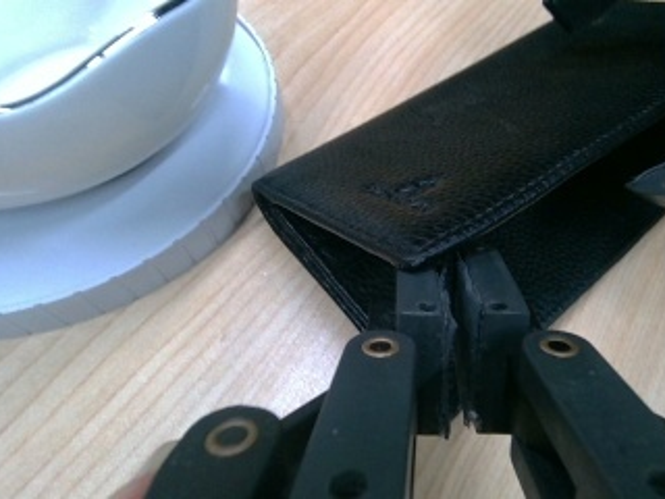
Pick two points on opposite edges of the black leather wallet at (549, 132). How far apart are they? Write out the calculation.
Physical span: about 8.8 cm
Edges: (505, 49), (617, 258)
Span in the image = sqrt((617 - 505)^2 + (258 - 49)^2) = 237 px
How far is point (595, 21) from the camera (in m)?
0.176
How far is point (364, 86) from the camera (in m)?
0.200
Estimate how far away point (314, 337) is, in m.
0.141
